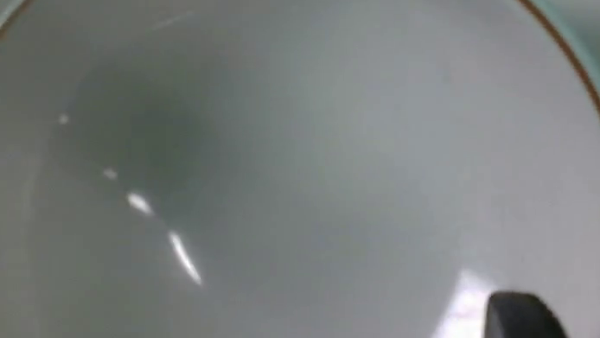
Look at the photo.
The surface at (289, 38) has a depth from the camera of 17.1cm.
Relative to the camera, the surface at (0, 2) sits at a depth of 18.3cm.
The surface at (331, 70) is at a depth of 17.1cm.
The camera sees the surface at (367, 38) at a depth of 16.9cm.
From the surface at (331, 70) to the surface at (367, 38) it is 1.0cm.
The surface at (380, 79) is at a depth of 17.0cm.
